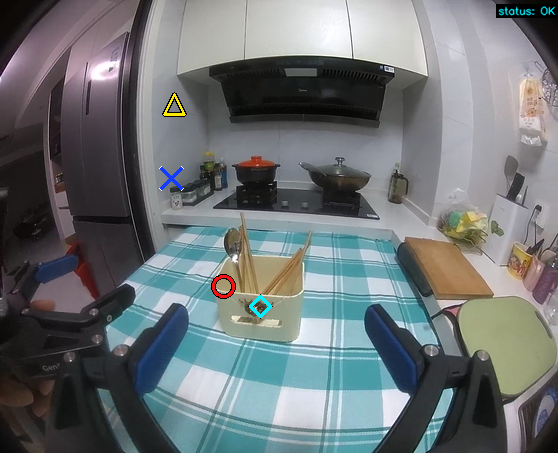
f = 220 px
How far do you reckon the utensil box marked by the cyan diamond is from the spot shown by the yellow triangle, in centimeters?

Around 108.4cm, point to point.

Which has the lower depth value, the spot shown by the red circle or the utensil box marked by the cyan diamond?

the utensil box marked by the cyan diamond

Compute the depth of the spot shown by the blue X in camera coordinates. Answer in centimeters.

Looks like 97.1cm.

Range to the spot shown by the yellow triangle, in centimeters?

Roughly 85.3cm from the viewpoint.

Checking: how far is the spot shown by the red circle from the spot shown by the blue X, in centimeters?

Close to 81.4cm.

